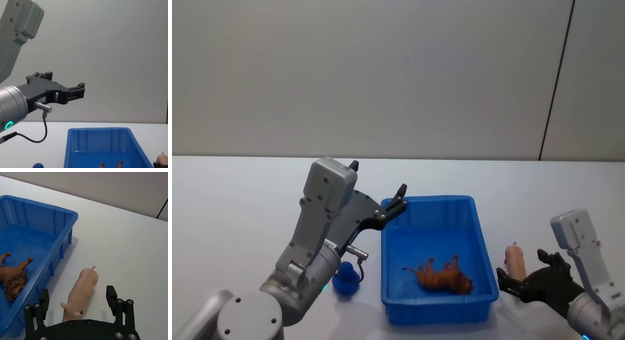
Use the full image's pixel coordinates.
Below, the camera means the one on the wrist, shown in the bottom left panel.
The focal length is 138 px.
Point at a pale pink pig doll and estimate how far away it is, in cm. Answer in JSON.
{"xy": [81, 291], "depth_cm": 19.2}
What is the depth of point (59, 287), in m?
0.24
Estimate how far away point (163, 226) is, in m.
0.40
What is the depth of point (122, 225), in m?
0.39
